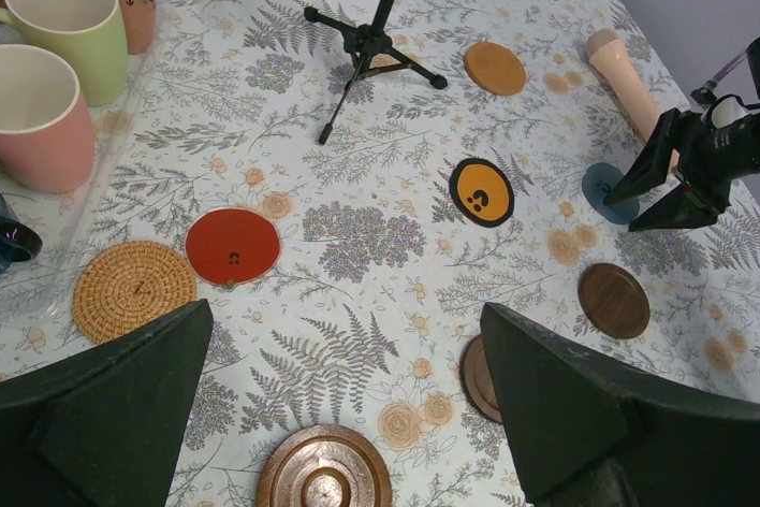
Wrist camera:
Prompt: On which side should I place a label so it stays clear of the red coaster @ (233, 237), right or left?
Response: Right

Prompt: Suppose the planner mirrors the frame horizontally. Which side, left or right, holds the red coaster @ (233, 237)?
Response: Right

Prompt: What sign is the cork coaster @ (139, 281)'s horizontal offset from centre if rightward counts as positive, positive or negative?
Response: Negative

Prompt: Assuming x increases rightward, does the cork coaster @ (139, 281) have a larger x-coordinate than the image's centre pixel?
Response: No

